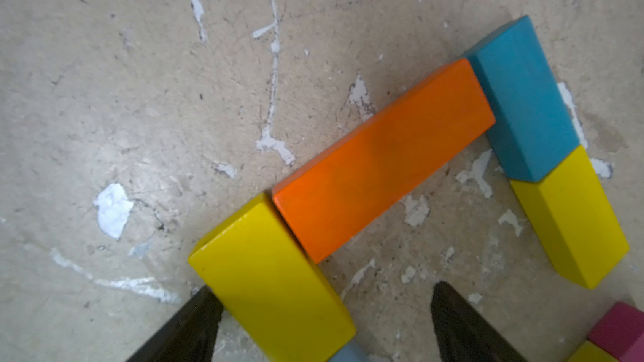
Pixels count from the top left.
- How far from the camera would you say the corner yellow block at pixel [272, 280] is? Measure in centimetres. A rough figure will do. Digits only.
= 9
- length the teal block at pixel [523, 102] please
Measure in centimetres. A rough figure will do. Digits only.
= 6
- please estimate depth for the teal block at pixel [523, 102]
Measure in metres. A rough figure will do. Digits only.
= 0.11
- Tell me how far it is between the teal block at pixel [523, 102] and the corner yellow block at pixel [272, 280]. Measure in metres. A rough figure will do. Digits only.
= 0.12
